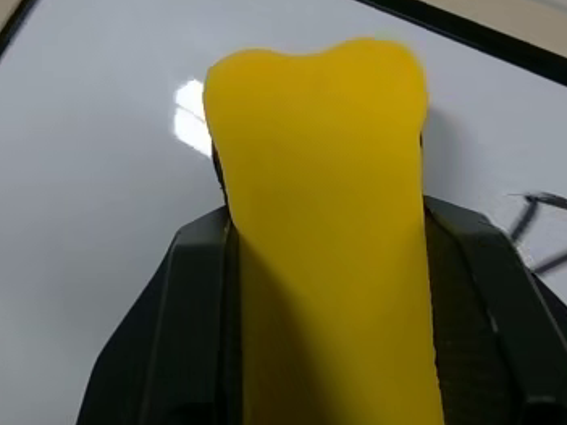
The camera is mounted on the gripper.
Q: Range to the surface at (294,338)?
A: 0.092 m
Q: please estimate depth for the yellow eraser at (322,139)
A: 0.095 m
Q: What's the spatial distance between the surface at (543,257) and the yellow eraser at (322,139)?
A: 0.046 m
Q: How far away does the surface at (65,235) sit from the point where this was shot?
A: 0.132 m
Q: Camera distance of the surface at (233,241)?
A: 0.092 m
